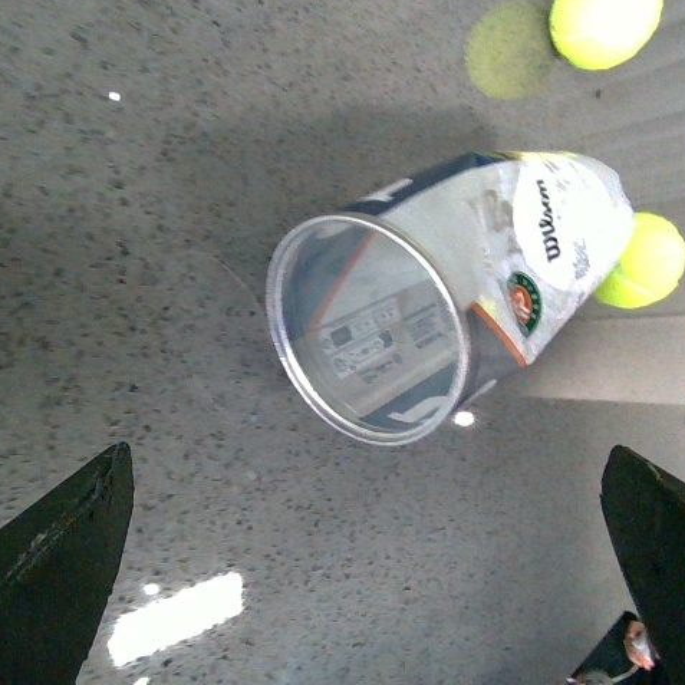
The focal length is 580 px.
If a tool sits on the left side of the ball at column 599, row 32 in the camera's view and pushes it sideways, will the ball move away from the gripper?
Answer:
Yes
Should the camera swing left or right to bring the ball toward the centre of the view?
Answer:
Right
